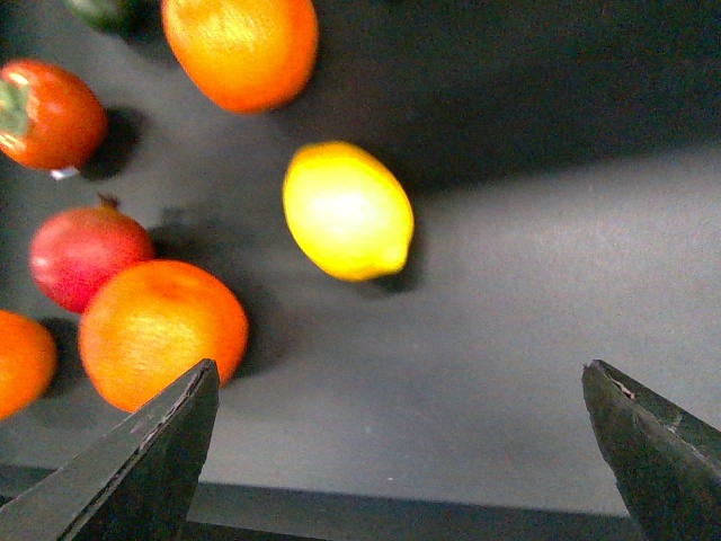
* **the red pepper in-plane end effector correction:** Left: 25.2 cm, up: 0.7 cm.
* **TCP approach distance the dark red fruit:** 18.3 cm.
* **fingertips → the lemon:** 13.5 cm.
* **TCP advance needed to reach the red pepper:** 28.3 cm.
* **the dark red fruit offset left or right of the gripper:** Left: 18.6 cm.
